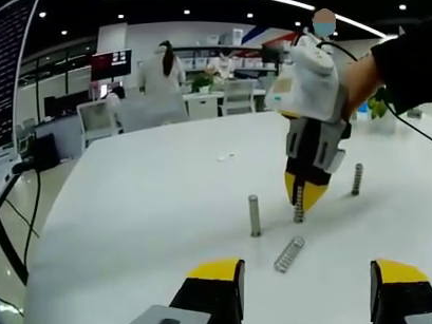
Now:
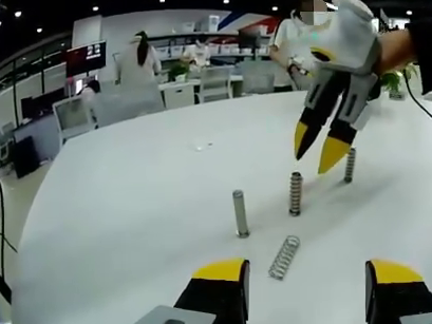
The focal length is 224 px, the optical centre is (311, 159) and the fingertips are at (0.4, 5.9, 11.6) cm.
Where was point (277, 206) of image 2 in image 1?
[286, 212]
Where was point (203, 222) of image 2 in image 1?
[220, 222]
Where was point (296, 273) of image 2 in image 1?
[301, 272]
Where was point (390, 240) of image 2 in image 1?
[393, 247]
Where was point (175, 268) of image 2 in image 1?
[192, 259]
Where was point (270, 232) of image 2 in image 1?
[279, 234]
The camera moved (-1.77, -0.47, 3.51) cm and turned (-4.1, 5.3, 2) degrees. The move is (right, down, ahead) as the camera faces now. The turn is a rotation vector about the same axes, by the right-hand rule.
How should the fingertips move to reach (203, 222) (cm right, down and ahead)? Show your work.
Match in image 1: (220, 222)
Lens distortion: large, but it mostly cancels out here
Corrected for the turn = (220, 222) rotated by (4.1, -5.3, -2) degrees = (199, 211)
Shift in y = 211 - 222 = -11 px
Pixels from centre = 211 - 159 = 52 px
Depth = (focal length * move down - pixels from centre * move ahead) / shift = (224 * (-0.47) - 52 * 3.51) / (-11) = (-105.28 - 182.52) / (-11) = -287.8 / (-11) = 26.2 cm
Right of the camera: about -14.2 cm
Down from the camera: about 8.3 cm
From the fingertips = (right, down, depth) - fingertips = (-14.2, 8.3, 26.2) - (0.4, 5.9, 11.6) = (-14.6, 2.4, 14.6) cm
Would closing now pinch that exact spot? no
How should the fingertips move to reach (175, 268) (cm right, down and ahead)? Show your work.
Match in image 1: (192, 259)
Lens distortion: too large to triangulate
Estimated depth: about 18.0 cm
Right of the camera: about -14.0 cm
Down from the camera: about 11.3 cm
From the fingertips = (right, down, depth) - fingertips = (-14.0, 11.3, 18.0) - (0.4, 5.9, 11.6) = (-14.4, 5.4, 6.4) cm
Would closing now pinch that exact spot? no
